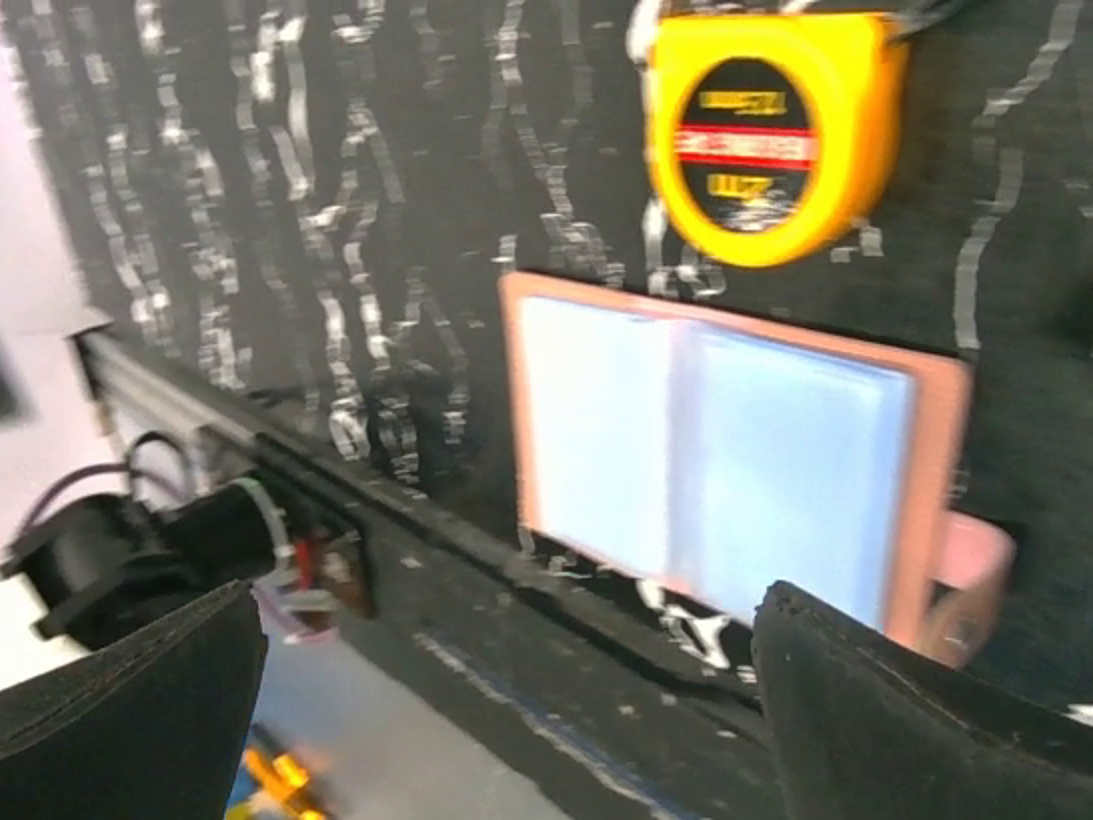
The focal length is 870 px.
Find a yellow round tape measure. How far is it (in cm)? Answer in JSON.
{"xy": [777, 85], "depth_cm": 19.1}
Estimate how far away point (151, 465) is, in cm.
73.4
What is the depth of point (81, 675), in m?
0.098
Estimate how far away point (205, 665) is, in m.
0.120
